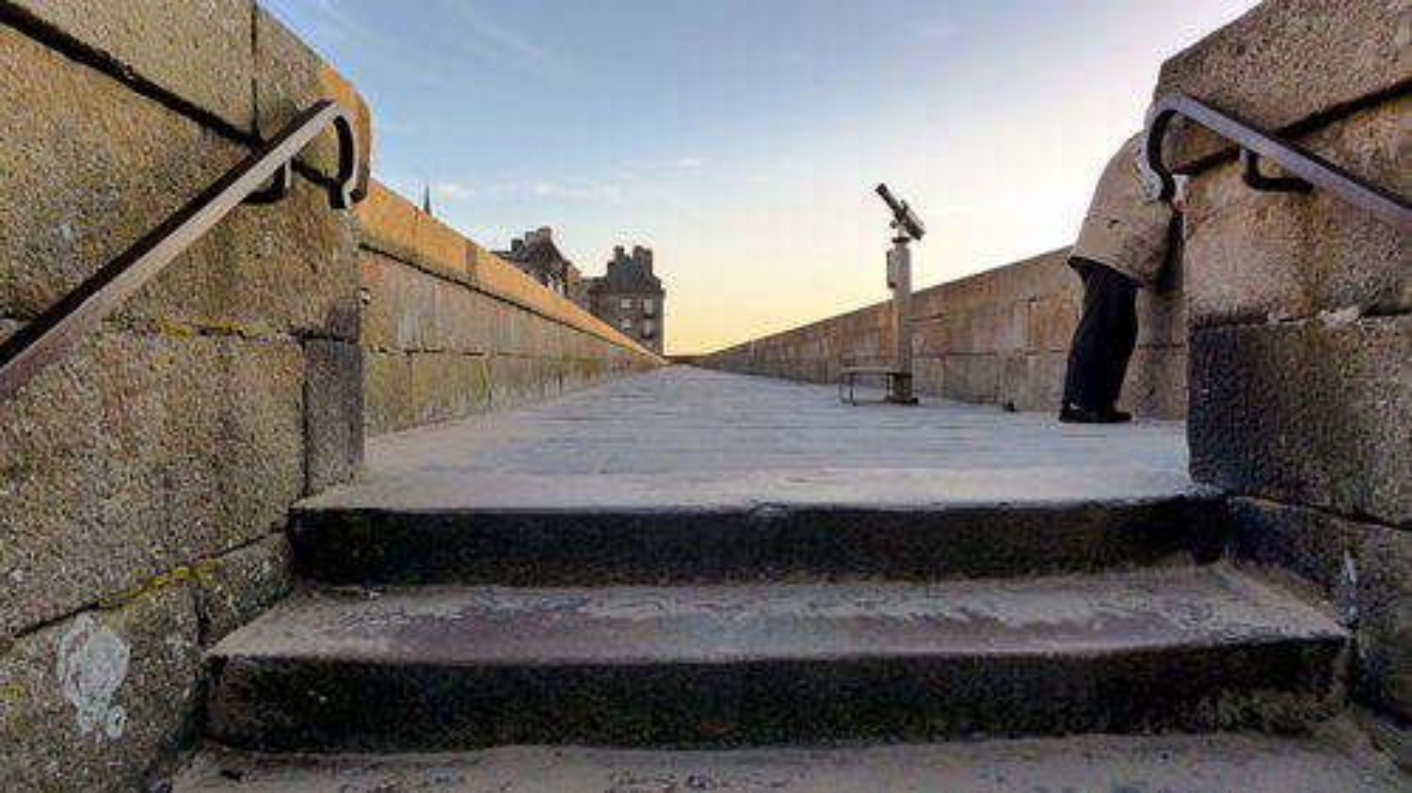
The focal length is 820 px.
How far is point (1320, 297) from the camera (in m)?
1.837
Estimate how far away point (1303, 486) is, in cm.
187.2
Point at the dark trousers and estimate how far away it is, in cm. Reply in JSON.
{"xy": [1102, 337], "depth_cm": 400.1}
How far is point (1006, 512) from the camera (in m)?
1.969
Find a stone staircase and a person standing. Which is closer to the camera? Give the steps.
Stone staircase: pixel (761, 630), depth: about 177.0 cm
Person standing: pixel (1114, 280), depth: about 398.6 cm
Compare the depths: 177.0 < 398.6
Closer: stone staircase
